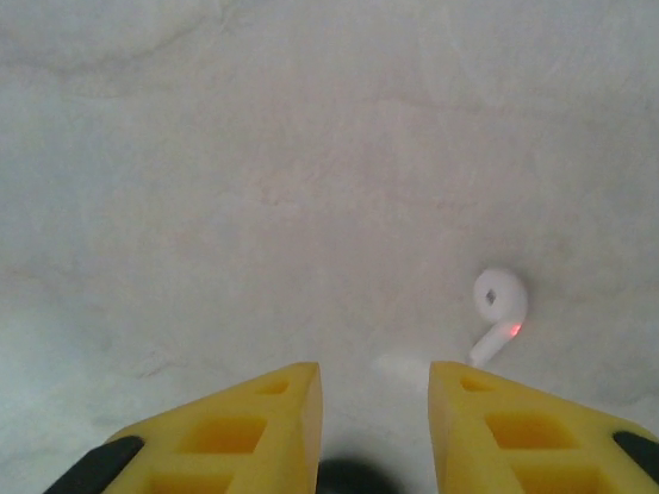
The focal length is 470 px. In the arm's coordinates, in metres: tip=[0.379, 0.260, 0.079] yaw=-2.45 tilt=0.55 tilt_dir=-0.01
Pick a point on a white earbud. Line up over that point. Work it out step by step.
White earbud: at (499, 292)
Where the gripper would land: (458, 295)
Offset right in the picture: about 0.014 m
Offset up in the picture: about 0.003 m
Picture right, in the arm's axes = (cos(yaw), sin(yaw)) = (cos(-2.45), sin(-2.45)) = (-0.770, -0.638)
Picture up, in the arm's axes = (-sin(yaw), cos(yaw)) = (0.638, -0.770)
Move = offset right * picture right + offset up * picture up = 0.014 * (-0.770, -0.638) + 0.003 * (0.638, -0.770) = (-0.009, -0.011) m
New position = tip + move = (0.379, 0.260) + (-0.009, -0.011) = (0.370, 0.249) m
Distance to move = sqrt((-0.009)^2 + (-0.011)^2) = 0.014 m
Lined up already (within 0.02 m)? 0.014 < 0.02, so yes
